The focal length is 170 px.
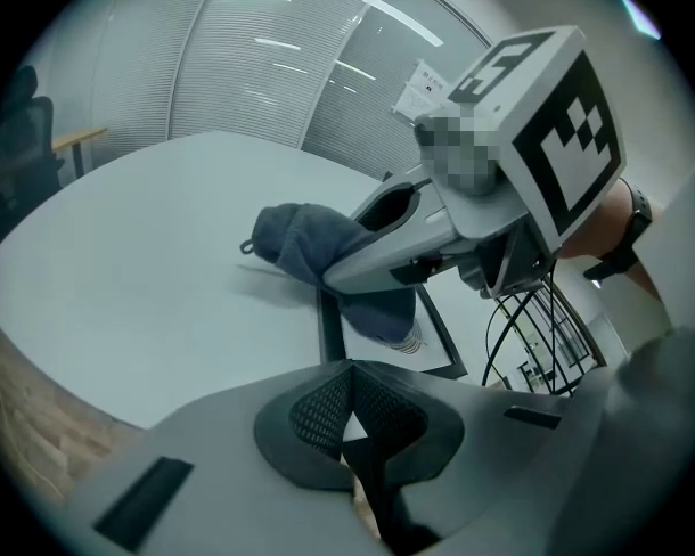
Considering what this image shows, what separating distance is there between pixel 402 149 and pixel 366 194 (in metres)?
1.191

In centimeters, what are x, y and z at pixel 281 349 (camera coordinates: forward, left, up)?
(10.7, 4.4, -4.8)

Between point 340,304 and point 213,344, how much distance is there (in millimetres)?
97

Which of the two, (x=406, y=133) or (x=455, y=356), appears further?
(x=406, y=133)

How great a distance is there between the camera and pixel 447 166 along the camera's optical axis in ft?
0.302

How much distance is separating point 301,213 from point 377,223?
0.064 meters

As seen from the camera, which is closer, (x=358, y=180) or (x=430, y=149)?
(x=430, y=149)

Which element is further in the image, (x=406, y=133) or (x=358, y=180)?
(x=406, y=133)

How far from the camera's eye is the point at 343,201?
36.9cm

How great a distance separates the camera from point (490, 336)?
0.246 m

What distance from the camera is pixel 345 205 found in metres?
0.353

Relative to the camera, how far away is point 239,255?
0.146m

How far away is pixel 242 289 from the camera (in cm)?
12.5

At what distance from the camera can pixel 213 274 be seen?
0.399ft

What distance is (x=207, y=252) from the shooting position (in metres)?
0.132

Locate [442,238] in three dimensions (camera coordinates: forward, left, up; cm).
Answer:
(9.2, -5.6, 2.3)

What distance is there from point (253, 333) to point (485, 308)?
43.1 cm

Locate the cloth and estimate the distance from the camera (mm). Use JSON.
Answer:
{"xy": [301, 245], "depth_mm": 124}
